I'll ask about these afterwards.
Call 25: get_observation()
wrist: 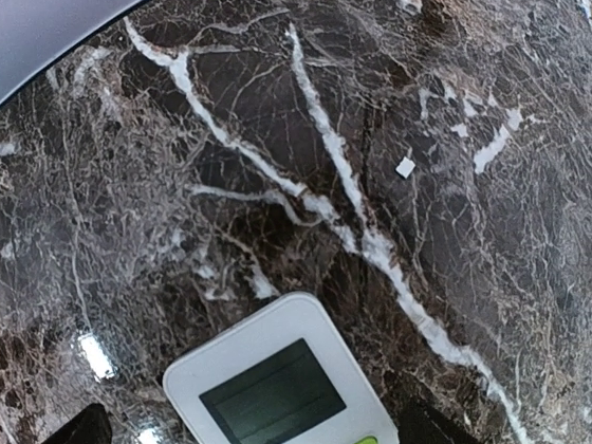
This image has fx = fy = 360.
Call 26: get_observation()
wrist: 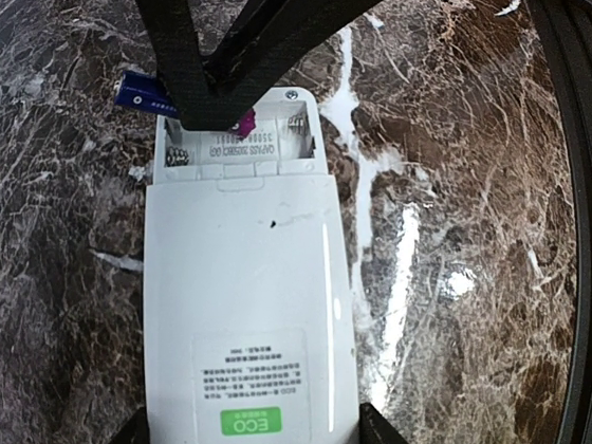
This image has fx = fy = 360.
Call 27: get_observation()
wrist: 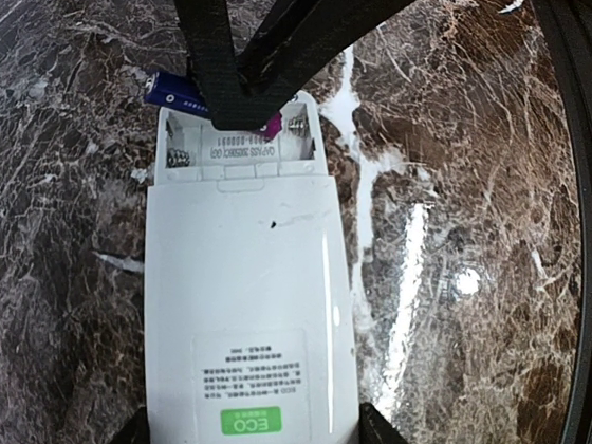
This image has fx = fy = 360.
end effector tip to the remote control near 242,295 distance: 0.039 meters.
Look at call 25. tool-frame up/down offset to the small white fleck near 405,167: Up 0.060 meters.
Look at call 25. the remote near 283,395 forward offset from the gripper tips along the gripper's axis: 0.015 meters.
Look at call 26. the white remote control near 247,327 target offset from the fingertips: Left 0.003 meters, then up 0.030 meters, then forward 0.008 meters.
